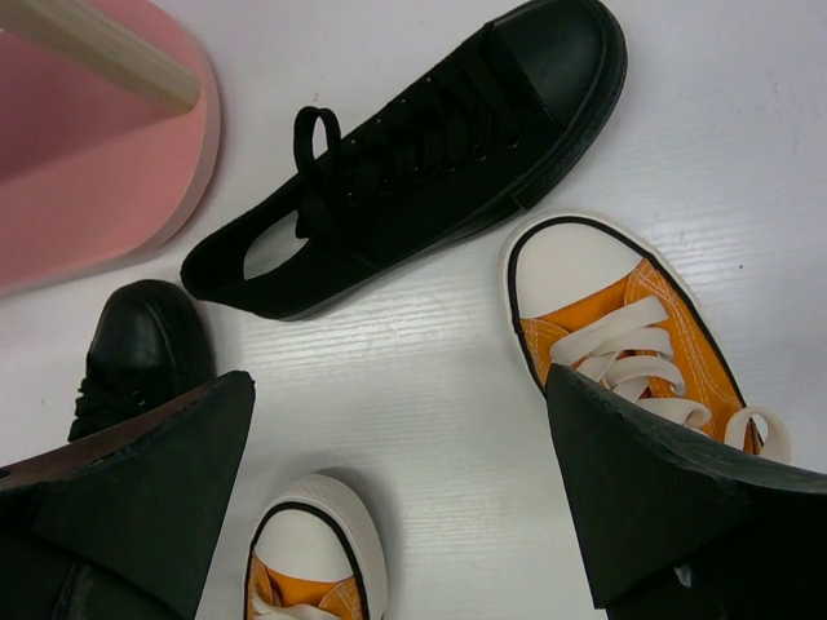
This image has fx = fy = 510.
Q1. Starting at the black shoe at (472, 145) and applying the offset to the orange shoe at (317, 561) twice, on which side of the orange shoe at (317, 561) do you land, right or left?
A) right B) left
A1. B)

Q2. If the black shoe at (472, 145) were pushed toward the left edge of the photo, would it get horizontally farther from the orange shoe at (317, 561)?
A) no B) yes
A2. A)

